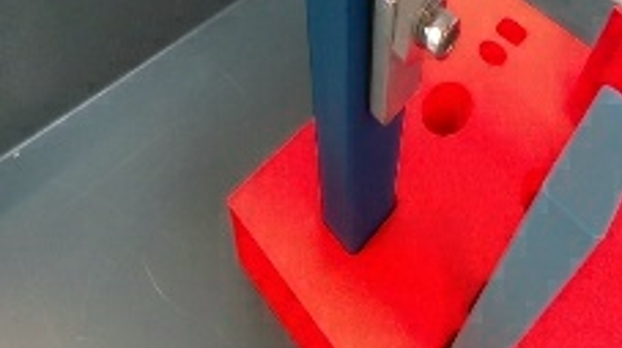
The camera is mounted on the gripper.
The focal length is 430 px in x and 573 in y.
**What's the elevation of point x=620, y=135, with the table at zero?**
15.0 centimetres

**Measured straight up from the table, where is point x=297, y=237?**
4.9 centimetres

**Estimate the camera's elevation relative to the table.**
22.9 centimetres

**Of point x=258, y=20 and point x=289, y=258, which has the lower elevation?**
Point x=258, y=20

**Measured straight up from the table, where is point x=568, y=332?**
5.0 centimetres

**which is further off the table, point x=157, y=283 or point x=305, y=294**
Point x=305, y=294

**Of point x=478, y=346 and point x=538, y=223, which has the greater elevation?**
Point x=538, y=223

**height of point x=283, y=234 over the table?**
4.9 centimetres

